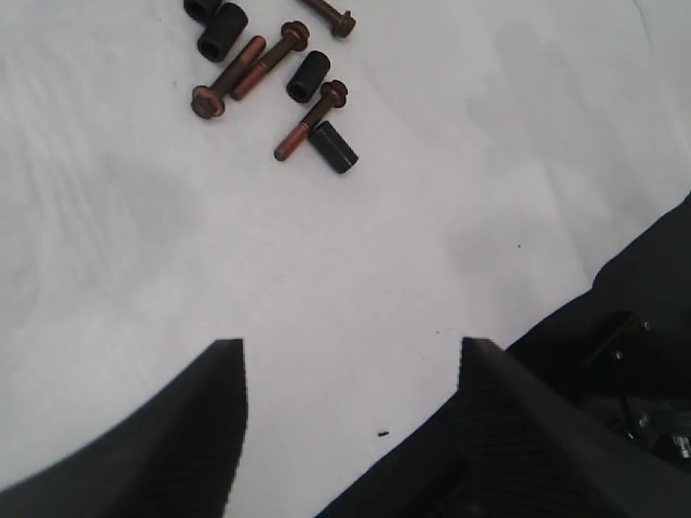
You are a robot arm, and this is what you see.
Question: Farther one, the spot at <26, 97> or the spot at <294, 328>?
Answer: spot at <294, 328>

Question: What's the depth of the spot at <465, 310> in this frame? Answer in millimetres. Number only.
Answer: 415

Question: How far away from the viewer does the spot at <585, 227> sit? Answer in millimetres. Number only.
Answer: 542

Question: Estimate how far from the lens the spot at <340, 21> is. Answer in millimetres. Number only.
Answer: 380

